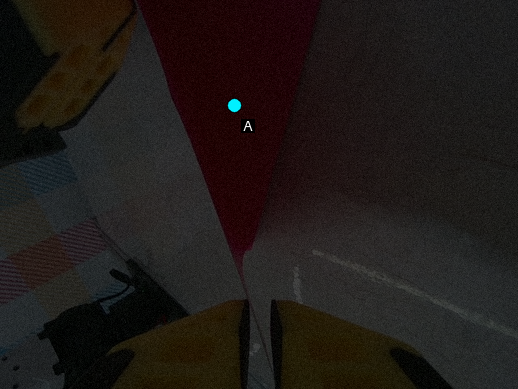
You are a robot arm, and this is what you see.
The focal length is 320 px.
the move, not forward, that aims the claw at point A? Left by 1.0 centimeters / up by 4.7 centimeters.
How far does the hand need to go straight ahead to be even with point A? 7.0 centimeters.
